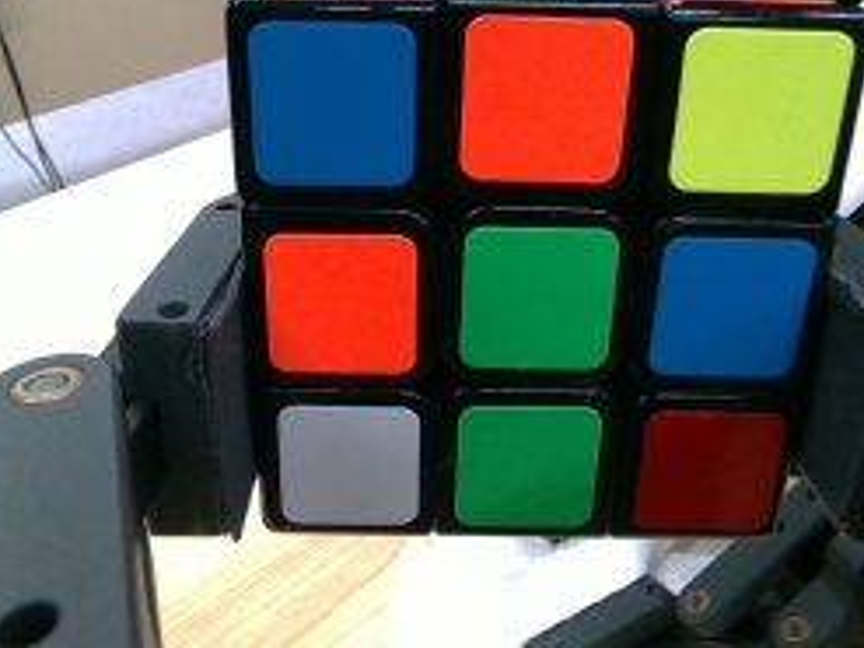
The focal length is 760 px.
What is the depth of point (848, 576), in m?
0.14
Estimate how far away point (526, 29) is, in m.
0.08
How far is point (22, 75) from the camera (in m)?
1.44
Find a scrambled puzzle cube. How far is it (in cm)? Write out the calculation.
Position in the image: (540, 281)
Edges: (246, 259), (827, 259)
Apparent span = 827 - 246 = 581 px
Actual span ≈ 6.4 cm
Depth = focal length × actual span / apparent span = 760 × 6.4 / 581 = 8.4 cm
